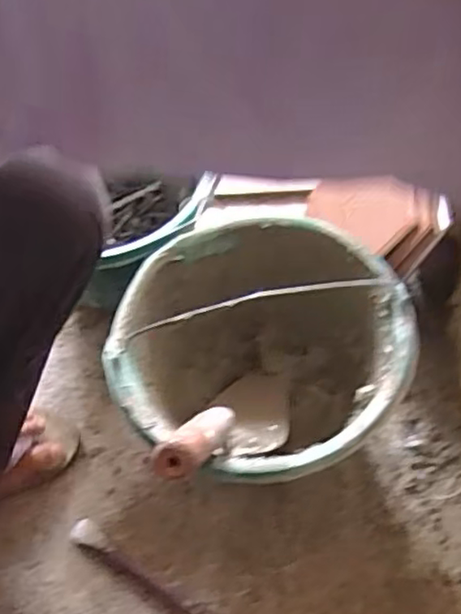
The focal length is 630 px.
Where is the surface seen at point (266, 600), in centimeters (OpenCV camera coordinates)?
(3.5, 28.9, 59.7)

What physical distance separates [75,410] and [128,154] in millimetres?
546

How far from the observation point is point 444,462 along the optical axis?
2.162 feet

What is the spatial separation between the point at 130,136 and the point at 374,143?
3.30 inches

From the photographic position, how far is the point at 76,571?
628 mm

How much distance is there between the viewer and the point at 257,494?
0.655 m

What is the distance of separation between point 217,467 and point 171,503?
0.624ft

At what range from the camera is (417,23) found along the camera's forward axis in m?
0.163

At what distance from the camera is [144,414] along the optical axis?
53.5 cm

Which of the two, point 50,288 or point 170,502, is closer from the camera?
point 50,288

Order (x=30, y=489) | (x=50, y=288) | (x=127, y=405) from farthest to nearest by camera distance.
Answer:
(x=30, y=489) > (x=127, y=405) > (x=50, y=288)

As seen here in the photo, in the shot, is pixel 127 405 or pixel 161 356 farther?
pixel 161 356

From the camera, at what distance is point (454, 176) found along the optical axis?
20.2 cm

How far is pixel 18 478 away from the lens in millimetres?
669

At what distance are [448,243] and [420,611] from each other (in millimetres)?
414

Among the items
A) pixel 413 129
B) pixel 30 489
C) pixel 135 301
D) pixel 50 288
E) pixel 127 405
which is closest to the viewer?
pixel 413 129

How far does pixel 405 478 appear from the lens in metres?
0.654

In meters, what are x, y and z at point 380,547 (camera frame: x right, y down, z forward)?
(0.151, 0.245, 0.617)

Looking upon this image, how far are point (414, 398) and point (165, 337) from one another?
29.2 cm

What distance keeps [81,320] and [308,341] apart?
283 millimetres

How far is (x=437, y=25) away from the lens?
0.162 meters

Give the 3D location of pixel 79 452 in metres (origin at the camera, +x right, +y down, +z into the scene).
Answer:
(-0.169, 0.164, 0.704)
